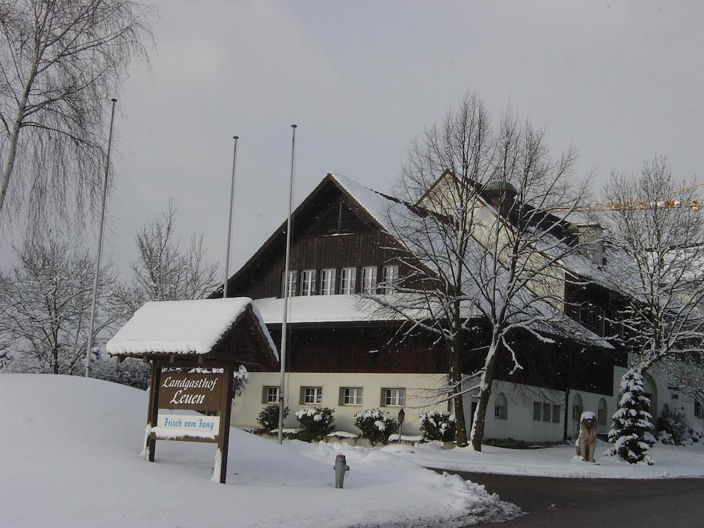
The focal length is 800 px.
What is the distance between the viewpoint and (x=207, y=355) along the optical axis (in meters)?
13.0

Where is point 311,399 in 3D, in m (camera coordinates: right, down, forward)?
(-1.72, 5.69, 33.75)

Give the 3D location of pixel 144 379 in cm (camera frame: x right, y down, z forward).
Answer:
(-1068, 591, 4112)

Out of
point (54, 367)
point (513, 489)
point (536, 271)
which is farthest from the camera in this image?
point (54, 367)

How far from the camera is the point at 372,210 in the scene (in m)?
33.4

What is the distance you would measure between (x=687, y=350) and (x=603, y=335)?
303 inches

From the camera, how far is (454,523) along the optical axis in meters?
12.4

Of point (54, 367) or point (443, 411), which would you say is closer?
point (443, 411)

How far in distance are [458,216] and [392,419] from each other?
803cm

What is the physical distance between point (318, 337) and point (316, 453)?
1559 centimetres

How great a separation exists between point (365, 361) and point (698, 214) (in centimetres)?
1642

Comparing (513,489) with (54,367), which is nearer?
(513,489)

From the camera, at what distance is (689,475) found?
2653 centimetres

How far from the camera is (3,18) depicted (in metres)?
15.6

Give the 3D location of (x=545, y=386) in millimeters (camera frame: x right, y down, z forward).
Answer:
(8365, 5275, 34625)

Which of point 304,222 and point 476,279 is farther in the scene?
point 304,222

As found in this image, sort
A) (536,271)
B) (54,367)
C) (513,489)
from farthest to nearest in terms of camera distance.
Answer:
(54,367)
(536,271)
(513,489)

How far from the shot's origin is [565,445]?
35.5 meters

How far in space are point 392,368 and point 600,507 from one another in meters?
16.3

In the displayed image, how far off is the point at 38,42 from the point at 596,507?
562 inches

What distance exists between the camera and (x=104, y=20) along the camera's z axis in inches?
665

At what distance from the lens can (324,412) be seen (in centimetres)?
3156

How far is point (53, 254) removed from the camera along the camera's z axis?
43844 millimetres
